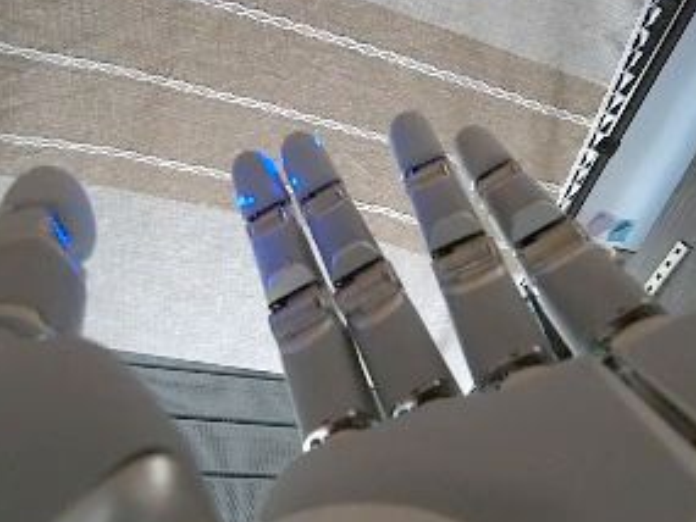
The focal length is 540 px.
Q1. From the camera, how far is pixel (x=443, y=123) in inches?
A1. 32.6 inches

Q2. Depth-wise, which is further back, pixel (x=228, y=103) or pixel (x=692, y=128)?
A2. pixel (x=692, y=128)

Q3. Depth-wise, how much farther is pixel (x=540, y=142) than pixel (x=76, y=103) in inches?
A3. 5.1 inches

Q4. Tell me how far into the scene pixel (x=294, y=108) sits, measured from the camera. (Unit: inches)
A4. 30.9 inches

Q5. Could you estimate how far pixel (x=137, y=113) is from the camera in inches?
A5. 29.8 inches

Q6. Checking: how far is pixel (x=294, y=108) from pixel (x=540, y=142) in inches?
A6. 15.6 inches

